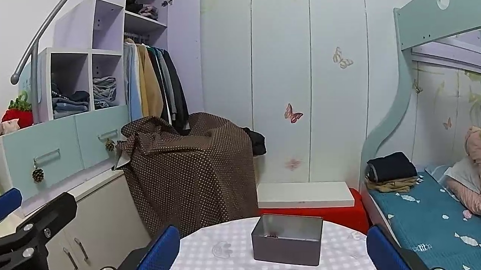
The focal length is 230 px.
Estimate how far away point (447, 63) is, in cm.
125.0
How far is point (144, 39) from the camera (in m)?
1.318
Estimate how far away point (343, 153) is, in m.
1.580
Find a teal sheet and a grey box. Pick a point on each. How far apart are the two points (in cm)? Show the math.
Teal sheet: pixel (428, 223), depth ≈ 94.4 cm
Grey box: pixel (290, 240), depth ≈ 43.6 cm
Offset across the image ≈ 76.3 cm
Depth offset = 94.4 - 43.6 = 50.8 cm
Straight-line distance = sqrt(offset across the image^2 + depth offset^2) = sqrt(76.3^2 + 50.8^2) = 91.7 cm
